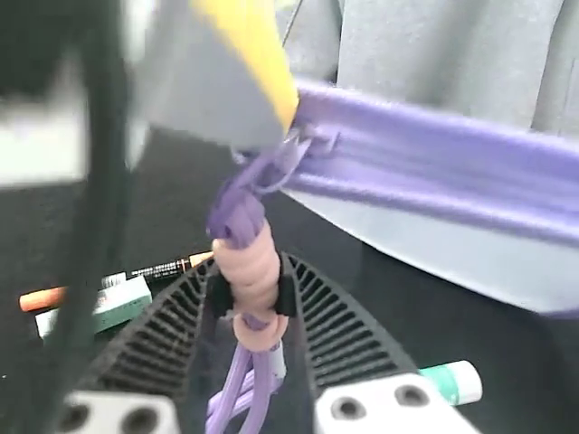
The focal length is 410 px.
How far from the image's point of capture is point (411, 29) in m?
0.52

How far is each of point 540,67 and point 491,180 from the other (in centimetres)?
44.8

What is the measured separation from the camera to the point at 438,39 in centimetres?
51.5

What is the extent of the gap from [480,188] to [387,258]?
190 millimetres

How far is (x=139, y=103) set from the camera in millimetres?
55

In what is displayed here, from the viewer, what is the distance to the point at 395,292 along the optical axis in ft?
0.89

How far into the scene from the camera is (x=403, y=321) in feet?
0.84

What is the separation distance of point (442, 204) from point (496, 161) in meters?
0.02

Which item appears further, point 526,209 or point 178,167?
point 178,167

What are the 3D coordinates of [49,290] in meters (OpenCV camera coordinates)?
(-0.146, 0.048, 0.257)

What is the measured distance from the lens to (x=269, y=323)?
126 millimetres

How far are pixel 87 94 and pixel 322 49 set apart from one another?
0.65 metres

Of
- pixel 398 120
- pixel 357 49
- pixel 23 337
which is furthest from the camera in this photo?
pixel 357 49

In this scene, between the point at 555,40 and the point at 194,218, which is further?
the point at 555,40

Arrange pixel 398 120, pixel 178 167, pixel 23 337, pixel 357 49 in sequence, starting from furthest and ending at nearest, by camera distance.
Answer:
pixel 357 49
pixel 178 167
pixel 23 337
pixel 398 120

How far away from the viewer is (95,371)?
0.263 ft

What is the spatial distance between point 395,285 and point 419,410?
210 mm

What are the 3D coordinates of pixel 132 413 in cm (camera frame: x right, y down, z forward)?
(-2.6, 3.4, 7.1)

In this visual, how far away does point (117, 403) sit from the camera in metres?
0.07

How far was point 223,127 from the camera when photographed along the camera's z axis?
7.2 cm

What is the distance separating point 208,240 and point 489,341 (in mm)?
195

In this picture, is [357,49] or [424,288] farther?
[357,49]

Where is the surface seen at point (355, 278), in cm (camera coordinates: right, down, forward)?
(4.8, 4.4, 28.0)
